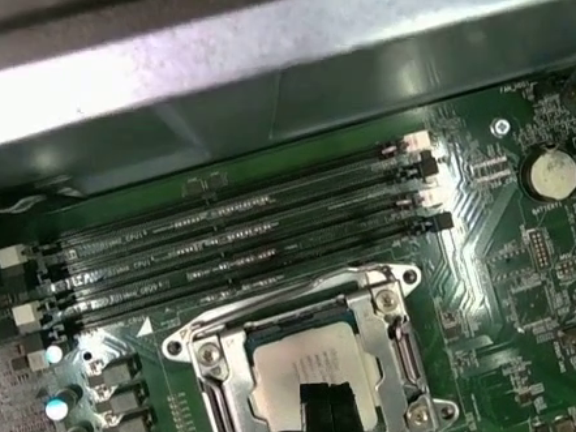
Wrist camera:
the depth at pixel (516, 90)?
around 0.205 m
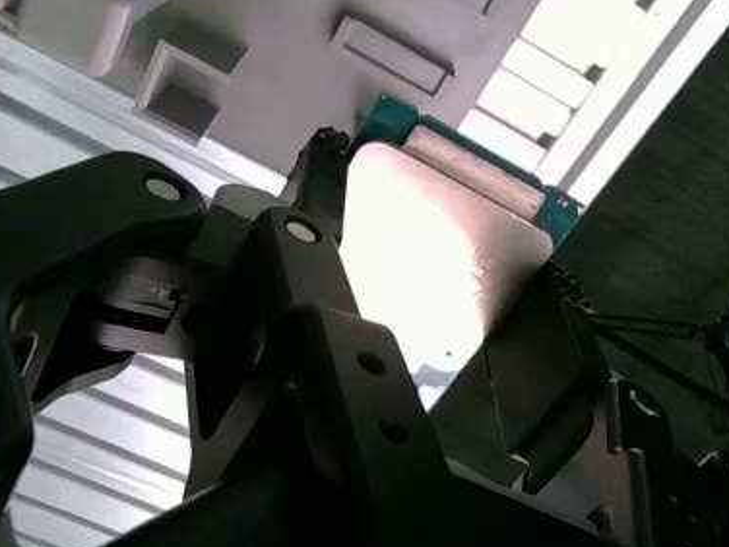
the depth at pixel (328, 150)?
around 0.137 m
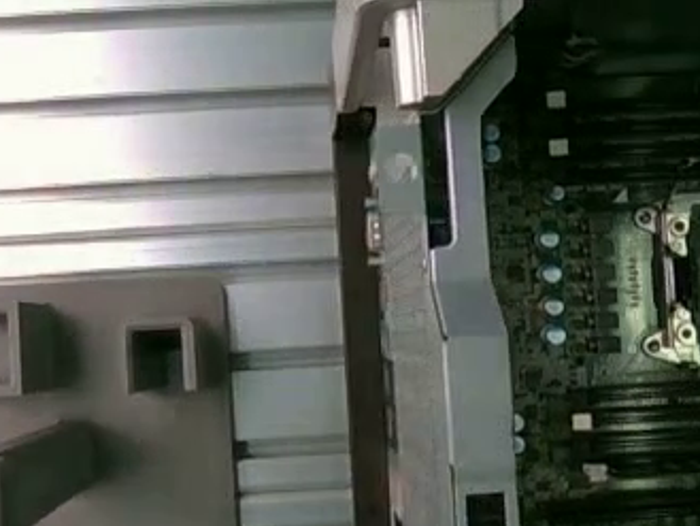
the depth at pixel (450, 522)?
around 0.220 m
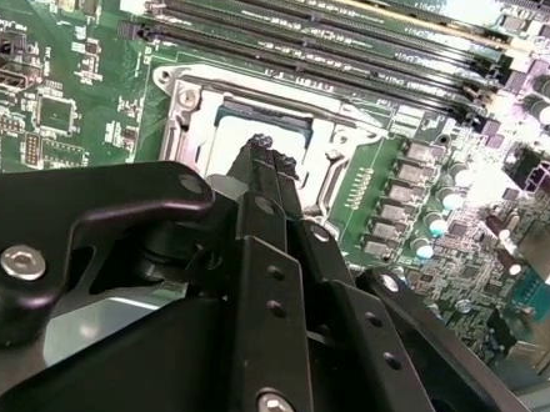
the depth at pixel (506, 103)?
around 0.202 m
